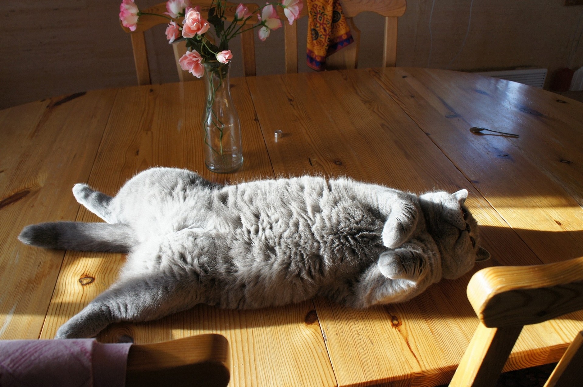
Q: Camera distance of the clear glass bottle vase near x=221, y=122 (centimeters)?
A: 105.1 cm
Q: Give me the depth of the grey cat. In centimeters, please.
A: 85.4 cm
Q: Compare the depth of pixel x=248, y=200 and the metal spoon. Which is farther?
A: The metal spoon
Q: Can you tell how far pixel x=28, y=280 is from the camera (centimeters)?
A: 84.2 cm
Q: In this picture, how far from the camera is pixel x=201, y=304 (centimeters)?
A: 82.4 cm
